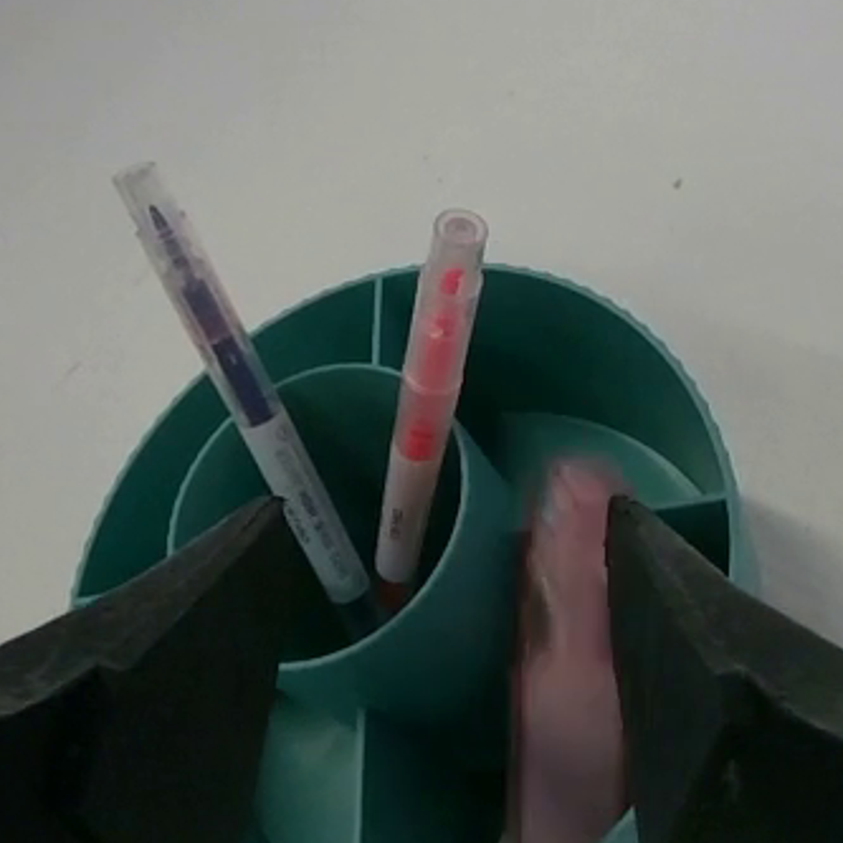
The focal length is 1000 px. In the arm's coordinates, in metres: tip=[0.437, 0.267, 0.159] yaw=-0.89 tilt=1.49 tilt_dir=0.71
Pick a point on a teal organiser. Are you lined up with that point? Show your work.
Teal organiser: at (132, 532)
Where the gripper would land if lowered vertically: (532, 631)
Error right in the image: about -0.101 m
Error up in the image: about 0.039 m
Image right, in the arm's axes = (cos(yaw), sin(yaw)) = (cos(-0.89), sin(-0.89)) = (0.629, -0.777)
Image up, in the arm's axes = (-sin(yaw), cos(yaw)) = (0.777, 0.629)
Move = error right * image right + error up * image up = -0.101 * (0.629, -0.777) + 0.039 * (0.777, 0.629) = (-0.033, 0.103) m
New position = tip + move = (0.437, 0.267) + (-0.033, 0.103) = (0.404, 0.370) m
Length of the move = sqrt((-0.033)^2 + 0.103^2) = 0.108 m
Lined up (within 0.02 m)? 0.108 >= 0.02, so no
